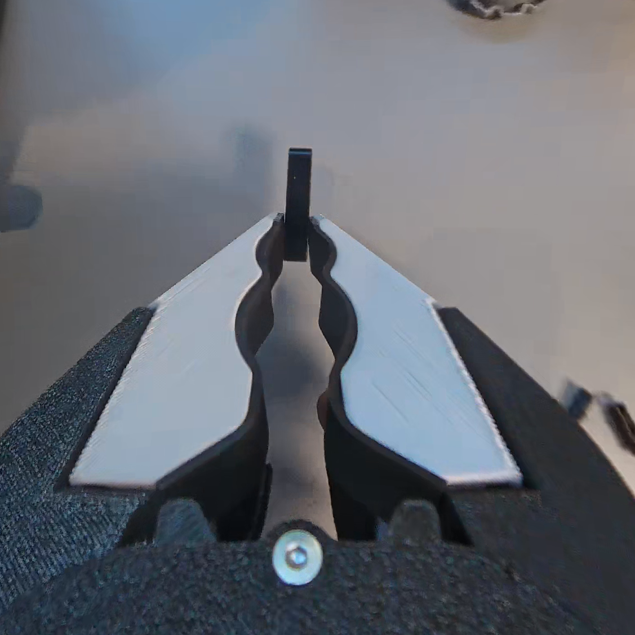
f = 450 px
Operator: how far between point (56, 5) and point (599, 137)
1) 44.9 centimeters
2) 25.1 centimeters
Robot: 2) 25.1 centimeters
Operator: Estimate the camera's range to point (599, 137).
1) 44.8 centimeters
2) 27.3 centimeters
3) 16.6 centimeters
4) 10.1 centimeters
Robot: 3) 16.6 centimeters
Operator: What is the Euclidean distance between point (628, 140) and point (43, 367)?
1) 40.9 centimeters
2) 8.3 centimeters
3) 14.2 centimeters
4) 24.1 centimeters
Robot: 4) 24.1 centimeters
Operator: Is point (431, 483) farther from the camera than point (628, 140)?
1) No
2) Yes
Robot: 1) No
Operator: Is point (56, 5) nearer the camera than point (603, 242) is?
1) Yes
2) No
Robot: 2) No
